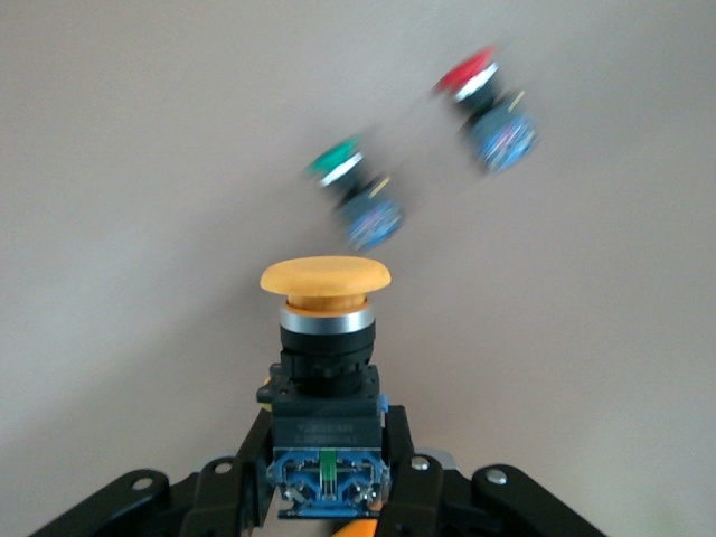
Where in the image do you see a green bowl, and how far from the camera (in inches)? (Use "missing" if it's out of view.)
missing

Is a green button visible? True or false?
true

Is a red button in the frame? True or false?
true

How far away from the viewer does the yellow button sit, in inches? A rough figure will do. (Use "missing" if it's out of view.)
5

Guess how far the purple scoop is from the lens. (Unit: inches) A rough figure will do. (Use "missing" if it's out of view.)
missing

